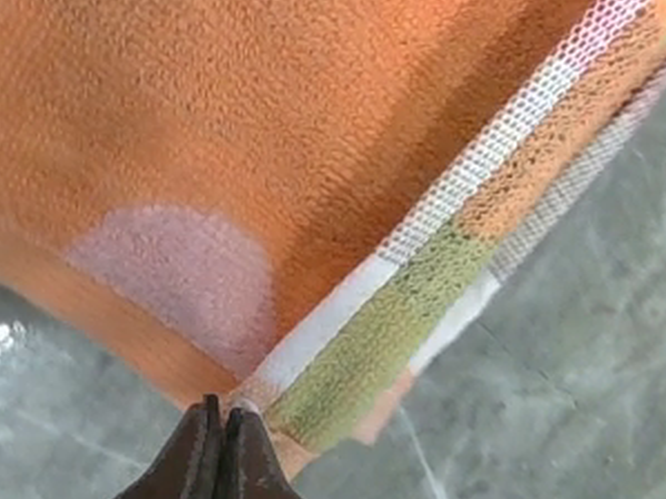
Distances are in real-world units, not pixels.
What's the length of the vector from the spot at pixel <386, 399> to the spot at pixel <270, 357>? Round it. Write numbers in words.
Answer: Three centimetres
Estimate the distance between the camera and the spot at pixel <230, 308>. Round it. Write numbers in words.
Answer: Fifteen centimetres
the spot at pixel <419, 361> vs the spot at pixel <65, 1>, which is further away
Answer: The spot at pixel <419, 361>
Tell me the distance from the viewpoint to the spot at pixel <578, 43>. Round it. Write numbers in words.
Answer: Fifteen centimetres
distance the spot at pixel <230, 308> and the spot at pixel <584, 194>
Round it. Write numbers in words.
Answer: Nine centimetres
camera to the spot at pixel <584, 194> distance pls
Round it. Write numbers in words.
Answer: Nineteen centimetres
How far is the spot at pixel <386, 399> from where the picture was taken? Round it. Write numbers in words.
Answer: Sixteen centimetres
